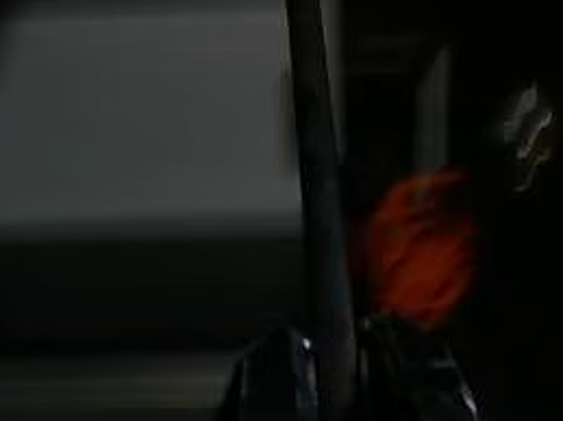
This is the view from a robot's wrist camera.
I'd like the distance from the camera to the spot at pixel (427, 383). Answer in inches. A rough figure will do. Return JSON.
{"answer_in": 3}
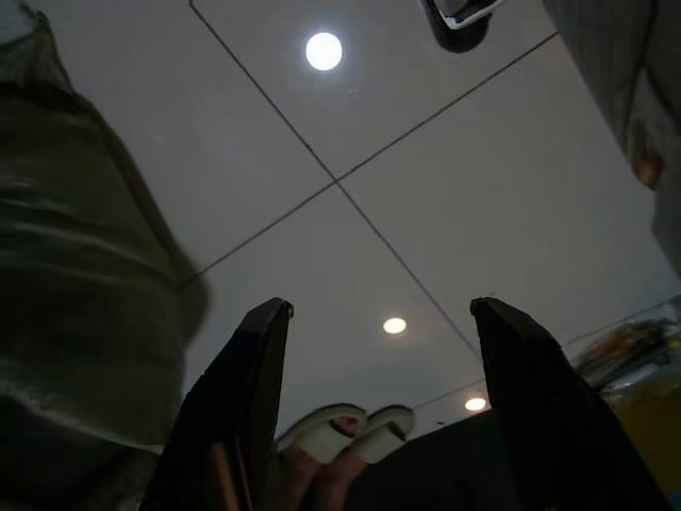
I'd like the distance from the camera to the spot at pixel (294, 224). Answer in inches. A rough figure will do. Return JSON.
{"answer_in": 28}
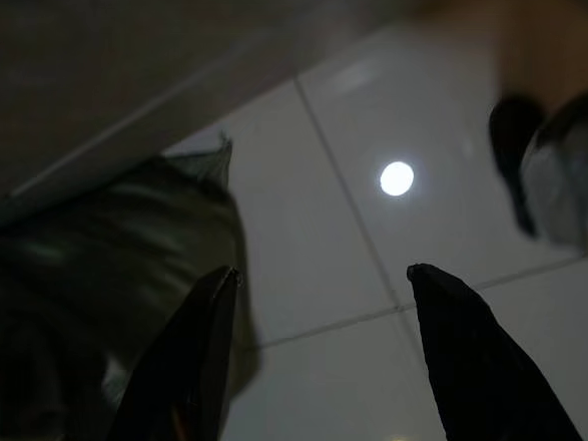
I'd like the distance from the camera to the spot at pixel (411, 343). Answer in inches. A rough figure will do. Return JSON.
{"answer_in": 27}
